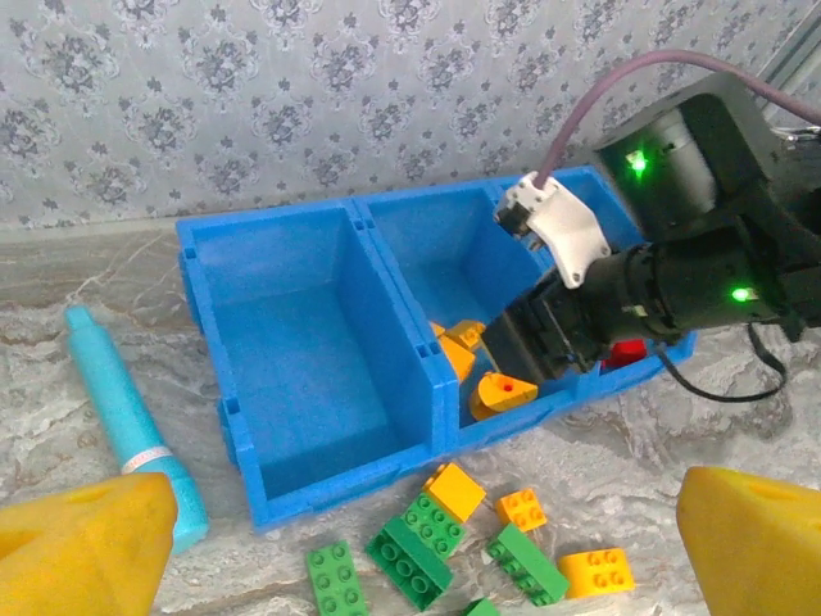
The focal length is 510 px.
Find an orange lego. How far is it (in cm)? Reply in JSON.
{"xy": [520, 507], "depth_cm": 43.0}
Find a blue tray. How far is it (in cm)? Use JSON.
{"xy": [314, 298], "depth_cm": 52.3}
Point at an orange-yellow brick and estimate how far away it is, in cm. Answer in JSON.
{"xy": [599, 571], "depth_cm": 41.2}
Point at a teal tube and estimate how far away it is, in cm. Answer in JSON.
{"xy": [135, 439], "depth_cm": 37.2}
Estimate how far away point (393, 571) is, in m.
0.386
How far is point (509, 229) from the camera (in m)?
0.337
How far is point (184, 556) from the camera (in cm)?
36.8
